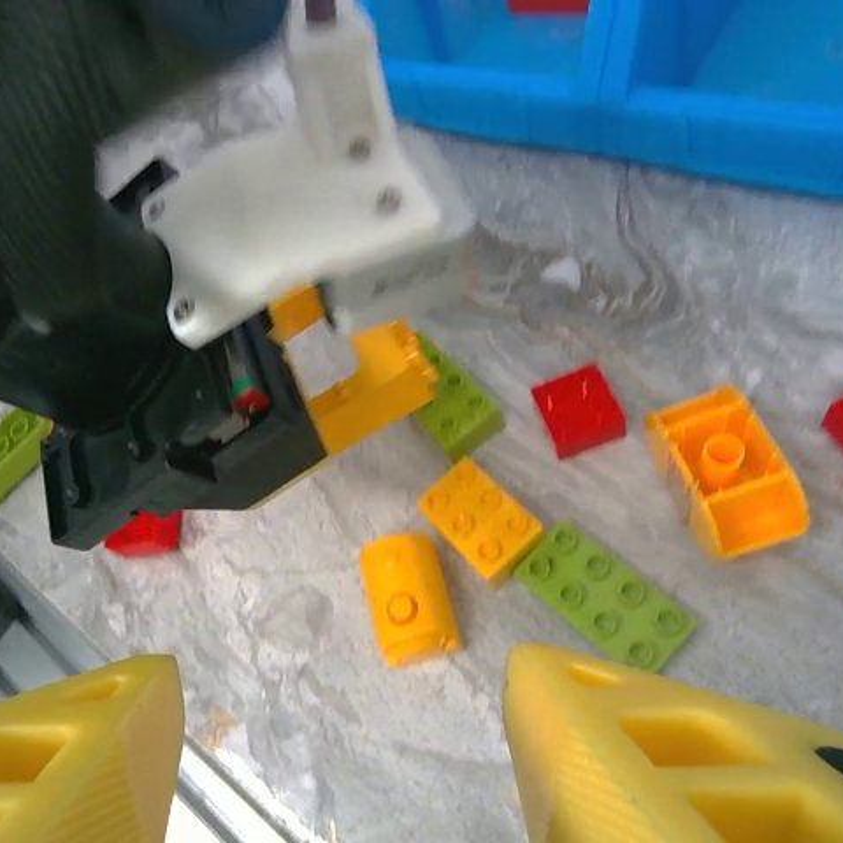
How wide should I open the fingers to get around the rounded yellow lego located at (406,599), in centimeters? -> 3.4 cm
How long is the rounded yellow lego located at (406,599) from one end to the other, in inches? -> 2.0 in
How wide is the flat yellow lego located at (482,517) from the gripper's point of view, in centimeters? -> 3.2 cm
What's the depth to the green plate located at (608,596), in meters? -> 0.267 m
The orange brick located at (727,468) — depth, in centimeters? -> 24.3 cm
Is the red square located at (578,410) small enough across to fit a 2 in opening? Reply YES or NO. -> YES
